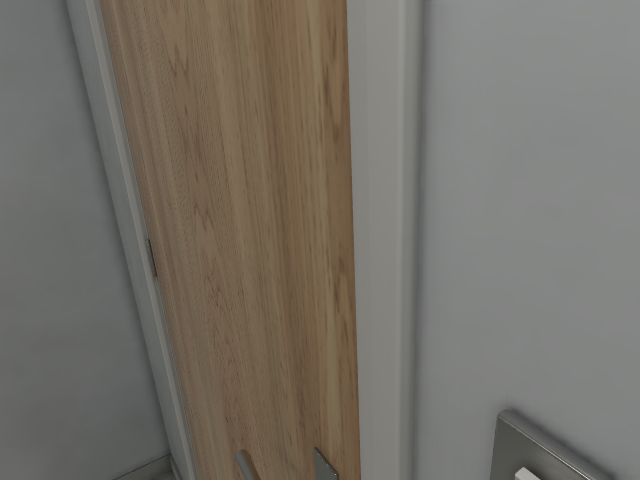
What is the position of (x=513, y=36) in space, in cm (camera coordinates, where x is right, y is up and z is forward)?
(7.8, 8.2, 18.7)

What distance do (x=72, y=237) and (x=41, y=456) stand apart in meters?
0.75

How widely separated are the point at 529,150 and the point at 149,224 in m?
0.91

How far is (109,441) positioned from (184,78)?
151.4cm

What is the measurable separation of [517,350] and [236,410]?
0.61 meters

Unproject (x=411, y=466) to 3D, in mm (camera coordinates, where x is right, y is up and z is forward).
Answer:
(65, -162, 331)

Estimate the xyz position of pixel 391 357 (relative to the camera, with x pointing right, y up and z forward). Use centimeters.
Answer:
(4.5, -7.5, 29.4)

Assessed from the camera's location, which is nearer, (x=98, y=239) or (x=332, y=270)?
(x=332, y=270)

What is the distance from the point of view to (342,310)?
0.37 meters

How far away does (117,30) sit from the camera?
0.79 meters

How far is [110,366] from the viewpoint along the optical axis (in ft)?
5.08

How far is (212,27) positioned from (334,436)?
408 millimetres

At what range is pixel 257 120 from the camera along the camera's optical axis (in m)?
0.41

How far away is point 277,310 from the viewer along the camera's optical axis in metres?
0.48

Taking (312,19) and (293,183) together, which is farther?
(293,183)

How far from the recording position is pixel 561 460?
208 millimetres

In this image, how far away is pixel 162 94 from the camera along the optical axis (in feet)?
2.14

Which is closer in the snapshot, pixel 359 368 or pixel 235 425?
pixel 359 368

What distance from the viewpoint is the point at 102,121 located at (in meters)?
1.18

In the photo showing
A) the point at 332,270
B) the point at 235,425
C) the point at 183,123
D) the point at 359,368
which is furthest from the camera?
the point at 235,425

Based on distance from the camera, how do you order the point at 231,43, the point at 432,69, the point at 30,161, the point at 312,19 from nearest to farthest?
the point at 432,69 → the point at 312,19 → the point at 231,43 → the point at 30,161

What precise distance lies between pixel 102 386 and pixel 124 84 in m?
1.11

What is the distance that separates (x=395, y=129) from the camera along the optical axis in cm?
23.9
